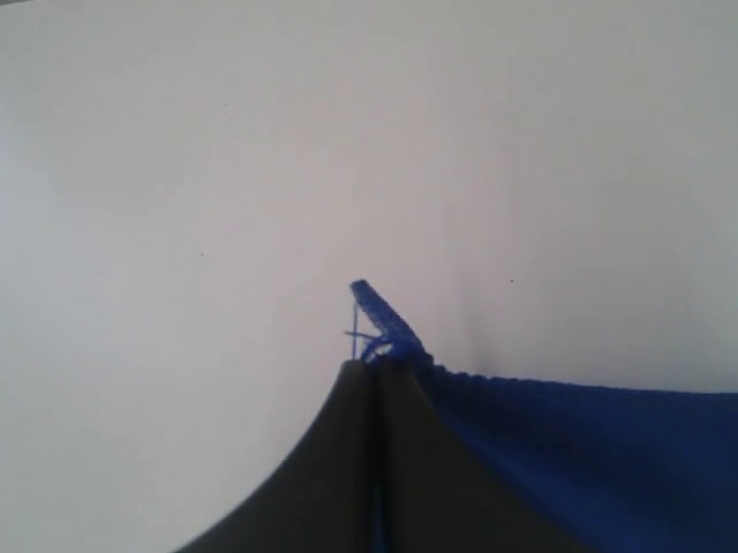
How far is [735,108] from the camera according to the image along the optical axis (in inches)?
9.94

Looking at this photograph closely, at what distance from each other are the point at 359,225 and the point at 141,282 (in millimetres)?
98

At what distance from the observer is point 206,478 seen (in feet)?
0.649

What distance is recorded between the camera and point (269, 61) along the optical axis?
1.054 ft

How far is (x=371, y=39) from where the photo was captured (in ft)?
1.042

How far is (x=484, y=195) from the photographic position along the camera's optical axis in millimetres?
247

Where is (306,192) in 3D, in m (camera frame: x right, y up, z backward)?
(-0.028, 0.027, -0.264)

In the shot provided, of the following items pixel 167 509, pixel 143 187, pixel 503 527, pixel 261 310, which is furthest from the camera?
pixel 143 187

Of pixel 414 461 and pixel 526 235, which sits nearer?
pixel 414 461

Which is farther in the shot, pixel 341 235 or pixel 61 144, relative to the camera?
pixel 61 144

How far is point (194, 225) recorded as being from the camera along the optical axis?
0.863ft

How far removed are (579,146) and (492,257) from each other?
0.070 m

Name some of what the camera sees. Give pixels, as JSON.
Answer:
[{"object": "thread tag", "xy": [376, 312]}]

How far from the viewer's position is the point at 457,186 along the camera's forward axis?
25.2cm

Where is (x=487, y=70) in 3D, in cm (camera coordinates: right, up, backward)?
(6.1, 9.2, -29.0)

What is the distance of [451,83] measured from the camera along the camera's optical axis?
0.289 m

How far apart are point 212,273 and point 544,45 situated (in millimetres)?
201
